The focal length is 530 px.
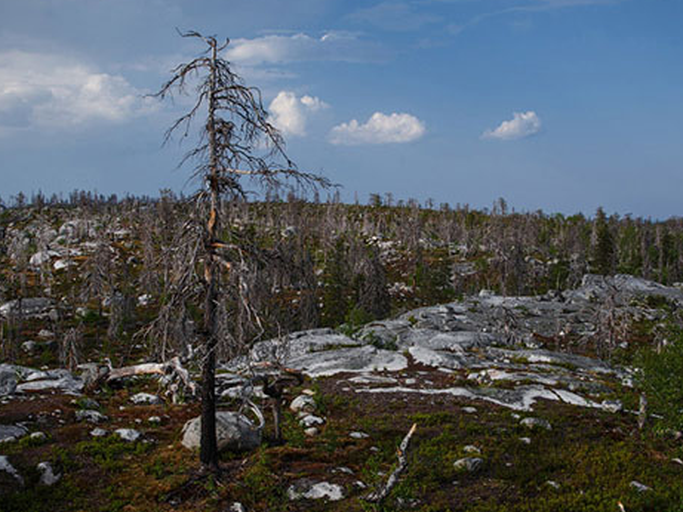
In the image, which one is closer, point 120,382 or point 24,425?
point 24,425

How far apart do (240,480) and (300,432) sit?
4.61 metres

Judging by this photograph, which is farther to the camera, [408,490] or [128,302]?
[128,302]

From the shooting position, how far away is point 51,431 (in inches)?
809

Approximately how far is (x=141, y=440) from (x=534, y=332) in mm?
60427

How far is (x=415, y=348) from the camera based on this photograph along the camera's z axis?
39363mm

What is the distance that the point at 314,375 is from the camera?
3309cm

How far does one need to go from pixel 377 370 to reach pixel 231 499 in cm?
1943

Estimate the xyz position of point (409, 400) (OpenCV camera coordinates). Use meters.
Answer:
(3.48, 7.37, 26.70)

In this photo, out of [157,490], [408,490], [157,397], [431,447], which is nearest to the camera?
[408,490]

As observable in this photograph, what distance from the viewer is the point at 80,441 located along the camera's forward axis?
19.6 meters

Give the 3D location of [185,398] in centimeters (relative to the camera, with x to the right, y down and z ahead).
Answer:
(-758, 705, 2640)

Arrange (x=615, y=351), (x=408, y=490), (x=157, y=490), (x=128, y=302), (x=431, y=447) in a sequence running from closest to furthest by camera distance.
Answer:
(x=408, y=490) → (x=157, y=490) → (x=431, y=447) → (x=615, y=351) → (x=128, y=302)

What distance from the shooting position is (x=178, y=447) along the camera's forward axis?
1958 cm

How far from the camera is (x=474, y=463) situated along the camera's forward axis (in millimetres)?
17605

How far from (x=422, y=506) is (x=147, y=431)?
39.2ft

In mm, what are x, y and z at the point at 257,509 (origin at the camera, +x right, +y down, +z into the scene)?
(-2387, 7259, 15199)

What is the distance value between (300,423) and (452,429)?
636 centimetres

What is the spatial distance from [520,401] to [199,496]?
17.3 metres

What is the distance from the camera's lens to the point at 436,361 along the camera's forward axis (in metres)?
36.5

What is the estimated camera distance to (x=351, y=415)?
24194 mm

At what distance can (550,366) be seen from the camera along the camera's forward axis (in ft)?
122
